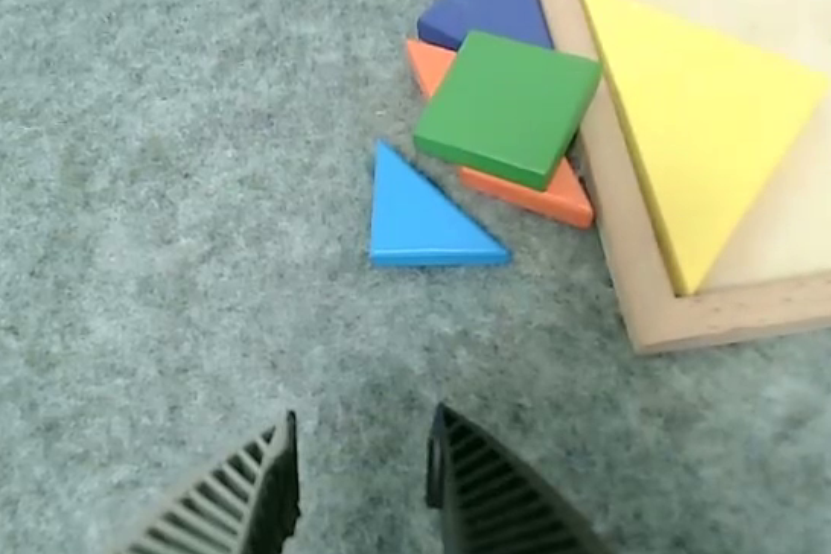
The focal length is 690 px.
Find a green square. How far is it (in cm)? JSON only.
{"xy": [504, 113], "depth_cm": 16.2}
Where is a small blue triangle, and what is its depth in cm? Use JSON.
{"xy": [420, 230], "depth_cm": 16.1}
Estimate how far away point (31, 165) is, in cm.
18.5
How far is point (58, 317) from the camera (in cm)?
16.8
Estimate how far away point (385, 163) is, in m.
0.17
